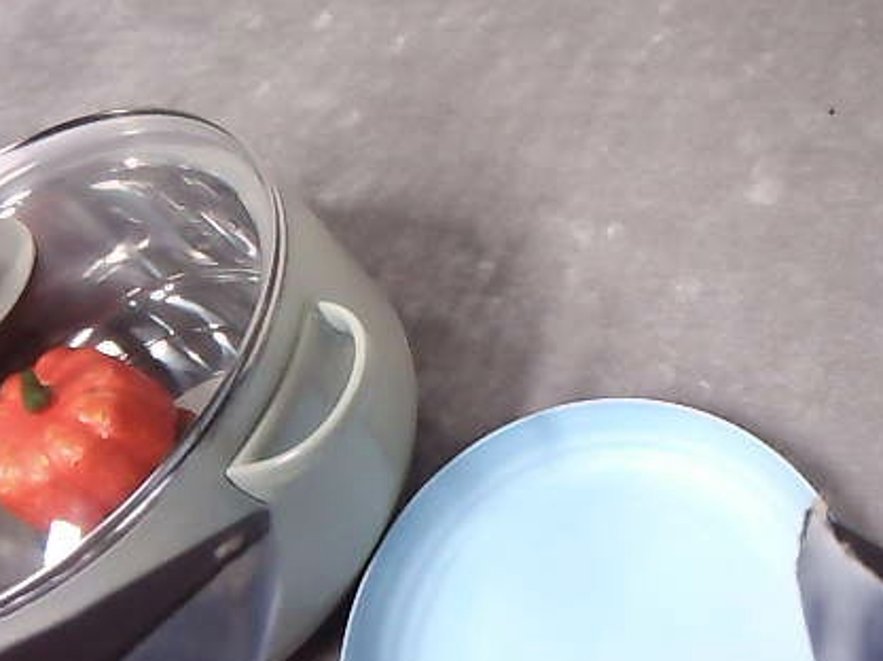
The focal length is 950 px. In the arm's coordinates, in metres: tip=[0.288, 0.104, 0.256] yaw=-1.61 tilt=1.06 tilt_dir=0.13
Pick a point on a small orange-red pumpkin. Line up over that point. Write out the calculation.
Small orange-red pumpkin: at (70, 433)
Spot straight below the gripper: below the picture
Error right in the picture: about -0.228 m
Error up in the picture: about 0.142 m
Picture right, in the arm's axes = (cos(yaw), sin(yaw)) = (cos(-1.61), sin(-1.61)) = (-0.039, -0.999)
Picture up, in the arm's axes = (-sin(yaw), cos(yaw)) = (0.999, -0.039)
Move = error right * picture right + error up * picture up = -0.228 * (-0.039, -0.999) + 0.142 * (0.999, -0.039) = (0.151, 0.222) m
Target = tip + move = (0.288, 0.104) + (0.151, 0.222) = (0.439, 0.326) m
Length of the move = sqrt(0.151^2 + 0.222^2) = 0.268 m
Lined up to begin with (within 0.02 m)? 0.268 >= 0.02, so no
